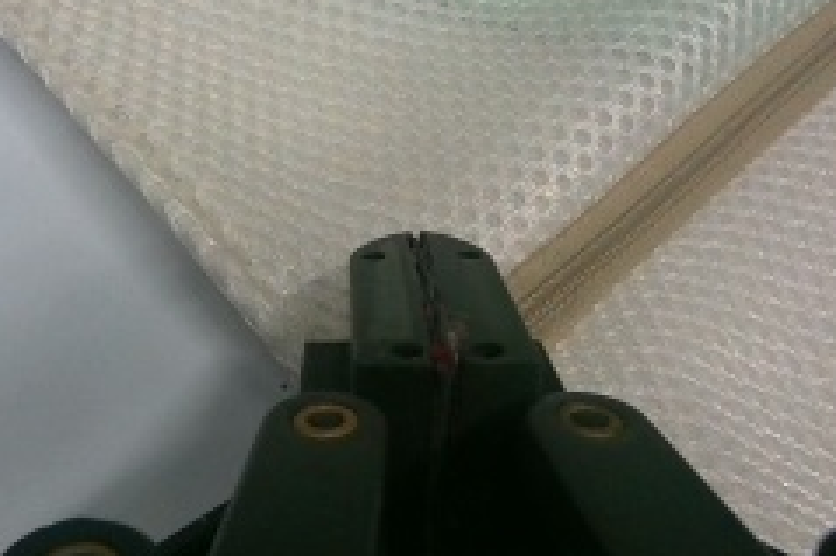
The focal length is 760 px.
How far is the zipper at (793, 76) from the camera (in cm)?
14.7
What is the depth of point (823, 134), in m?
0.14
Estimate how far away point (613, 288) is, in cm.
11.0
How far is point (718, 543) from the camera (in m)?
0.06
